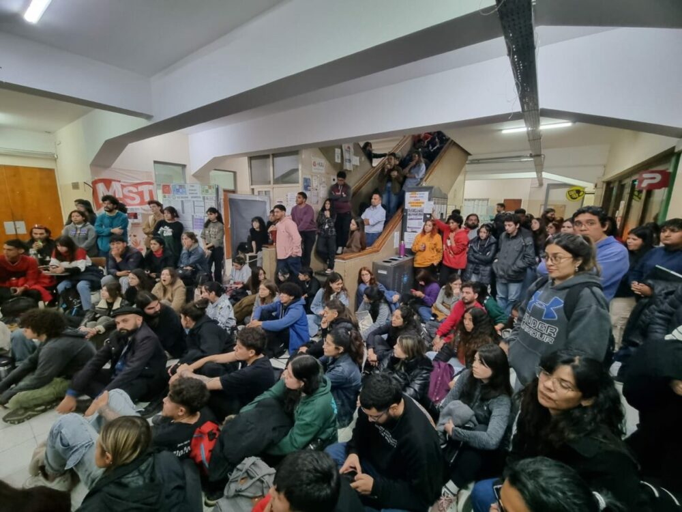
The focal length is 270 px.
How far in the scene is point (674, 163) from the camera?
10.0ft

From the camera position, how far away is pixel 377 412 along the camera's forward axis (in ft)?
4.28

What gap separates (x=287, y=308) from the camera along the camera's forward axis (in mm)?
2998

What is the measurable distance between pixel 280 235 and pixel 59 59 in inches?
126

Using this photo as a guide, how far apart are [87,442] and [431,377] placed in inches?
86.0

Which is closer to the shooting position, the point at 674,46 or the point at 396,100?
the point at 674,46

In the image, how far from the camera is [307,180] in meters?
5.52

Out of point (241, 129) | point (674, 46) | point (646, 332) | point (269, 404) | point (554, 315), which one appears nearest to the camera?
point (554, 315)

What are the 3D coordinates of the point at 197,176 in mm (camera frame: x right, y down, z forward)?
(-3778, -2091, 7180)

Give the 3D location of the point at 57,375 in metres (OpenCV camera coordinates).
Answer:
(-2.42, 1.02, 2.33)

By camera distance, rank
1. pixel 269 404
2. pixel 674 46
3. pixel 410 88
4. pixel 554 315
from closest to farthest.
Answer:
1. pixel 554 315
2. pixel 269 404
3. pixel 674 46
4. pixel 410 88

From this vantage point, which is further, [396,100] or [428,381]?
[396,100]

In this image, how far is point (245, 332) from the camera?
204 cm

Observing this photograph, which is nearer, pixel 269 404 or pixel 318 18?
pixel 269 404

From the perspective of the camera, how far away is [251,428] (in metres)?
1.58

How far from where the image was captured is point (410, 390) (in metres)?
2.09

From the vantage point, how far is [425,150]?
23.4 ft

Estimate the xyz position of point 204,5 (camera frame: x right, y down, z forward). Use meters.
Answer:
(-1.18, -2.17, 2.36)

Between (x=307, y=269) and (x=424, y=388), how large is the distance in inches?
101

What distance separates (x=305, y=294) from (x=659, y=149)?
16.5 feet

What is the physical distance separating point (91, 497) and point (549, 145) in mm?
9260

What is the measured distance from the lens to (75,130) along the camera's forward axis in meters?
5.78

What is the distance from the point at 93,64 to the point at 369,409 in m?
4.89
